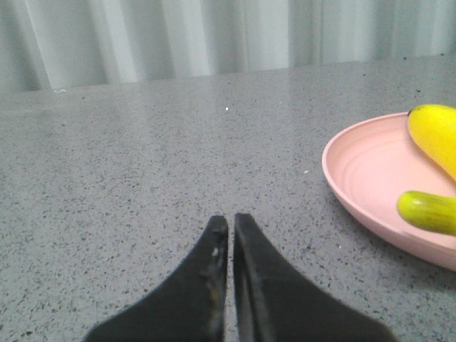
fingers to the banana seen at (429,211) forward along the tool axis	1.5 inches
left or right from the fingertips to the plate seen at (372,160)	right
the plate approach-axis distance ahead of gripper	6.9 inches
side shift to align with the banana seen at (429,211)	3.5 inches to the right
